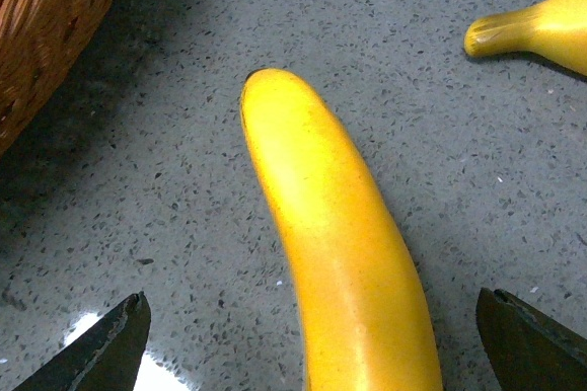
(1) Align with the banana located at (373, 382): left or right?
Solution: Right
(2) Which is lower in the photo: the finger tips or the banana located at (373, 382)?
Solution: The banana located at (373, 382)
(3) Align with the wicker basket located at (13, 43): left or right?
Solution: Left
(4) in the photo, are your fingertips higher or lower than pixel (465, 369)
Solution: Higher
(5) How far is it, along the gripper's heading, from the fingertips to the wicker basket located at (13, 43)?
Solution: 66 mm
